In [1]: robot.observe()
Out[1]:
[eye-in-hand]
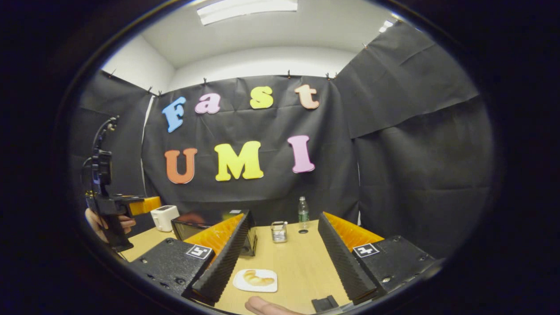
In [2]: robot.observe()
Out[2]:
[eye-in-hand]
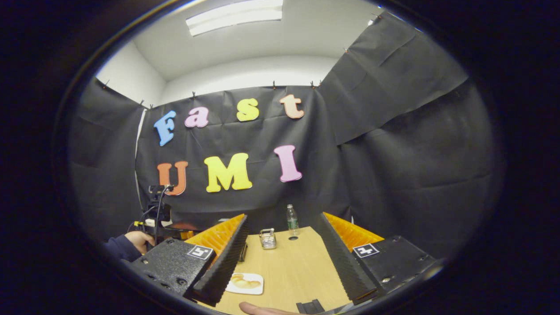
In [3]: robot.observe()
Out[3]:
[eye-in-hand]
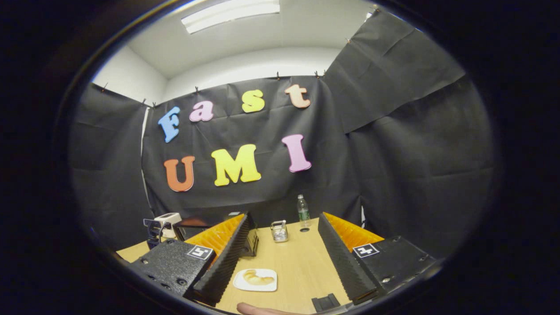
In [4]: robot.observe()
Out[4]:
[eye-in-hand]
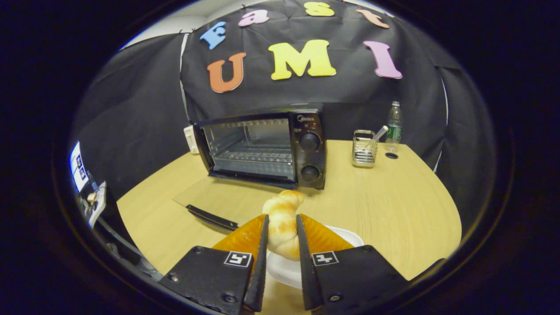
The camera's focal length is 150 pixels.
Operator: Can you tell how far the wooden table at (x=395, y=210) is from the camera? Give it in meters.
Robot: 0.206
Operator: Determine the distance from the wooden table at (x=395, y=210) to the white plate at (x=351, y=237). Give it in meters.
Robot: 0.133
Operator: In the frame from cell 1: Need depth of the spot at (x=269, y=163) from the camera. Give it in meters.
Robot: 1.034
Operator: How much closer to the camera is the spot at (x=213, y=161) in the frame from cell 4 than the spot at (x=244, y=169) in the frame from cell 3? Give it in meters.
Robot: 0.621
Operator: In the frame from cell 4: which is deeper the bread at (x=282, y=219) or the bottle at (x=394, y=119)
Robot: bottle
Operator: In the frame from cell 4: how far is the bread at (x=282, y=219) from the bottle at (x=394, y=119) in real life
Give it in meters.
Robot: 0.554
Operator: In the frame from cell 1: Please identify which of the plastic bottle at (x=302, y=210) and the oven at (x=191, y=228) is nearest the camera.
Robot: oven
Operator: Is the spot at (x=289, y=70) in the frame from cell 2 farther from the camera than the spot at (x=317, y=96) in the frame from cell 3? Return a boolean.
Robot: True
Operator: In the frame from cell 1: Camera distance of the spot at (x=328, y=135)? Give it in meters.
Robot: 1.117
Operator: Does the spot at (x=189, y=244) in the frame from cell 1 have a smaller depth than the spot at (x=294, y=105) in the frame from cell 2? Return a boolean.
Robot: True
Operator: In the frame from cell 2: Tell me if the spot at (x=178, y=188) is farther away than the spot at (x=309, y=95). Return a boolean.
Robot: False
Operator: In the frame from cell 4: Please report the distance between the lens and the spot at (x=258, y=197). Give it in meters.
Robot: 0.318
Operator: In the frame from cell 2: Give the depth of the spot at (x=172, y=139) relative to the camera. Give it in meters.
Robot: 1.044
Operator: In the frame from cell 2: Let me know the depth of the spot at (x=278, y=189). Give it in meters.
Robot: 0.999
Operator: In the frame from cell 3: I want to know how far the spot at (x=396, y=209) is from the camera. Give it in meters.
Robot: 0.579
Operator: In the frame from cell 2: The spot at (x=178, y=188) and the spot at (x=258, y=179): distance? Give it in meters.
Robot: 0.674
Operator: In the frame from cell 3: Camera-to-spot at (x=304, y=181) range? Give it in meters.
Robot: 1.009
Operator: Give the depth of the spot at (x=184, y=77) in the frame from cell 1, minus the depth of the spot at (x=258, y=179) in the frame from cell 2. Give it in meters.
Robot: 0.374
